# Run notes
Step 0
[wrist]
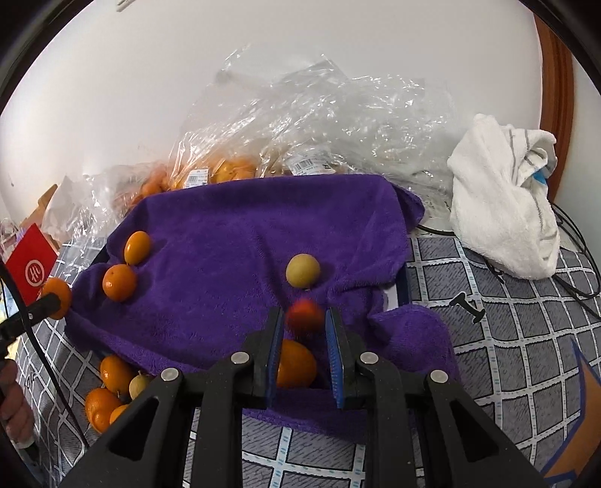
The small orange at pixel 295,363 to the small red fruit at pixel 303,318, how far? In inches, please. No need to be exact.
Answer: 1 inch
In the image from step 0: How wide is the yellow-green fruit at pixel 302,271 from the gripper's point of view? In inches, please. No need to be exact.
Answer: 1 inch
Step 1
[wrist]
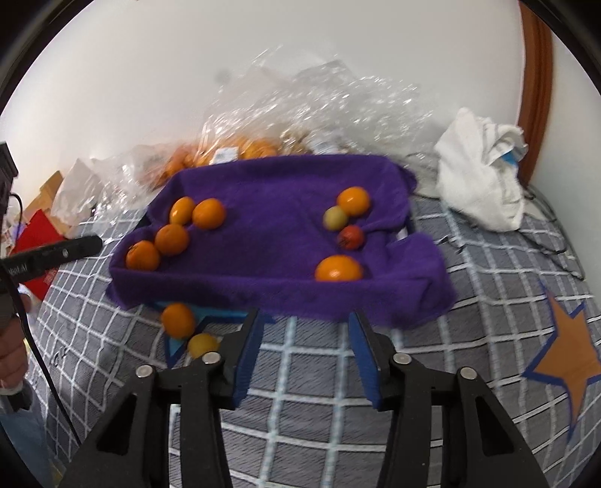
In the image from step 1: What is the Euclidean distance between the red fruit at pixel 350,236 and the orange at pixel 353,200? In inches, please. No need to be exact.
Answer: 2 inches
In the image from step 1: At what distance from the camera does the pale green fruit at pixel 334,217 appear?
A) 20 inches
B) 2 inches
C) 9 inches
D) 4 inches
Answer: C) 9 inches
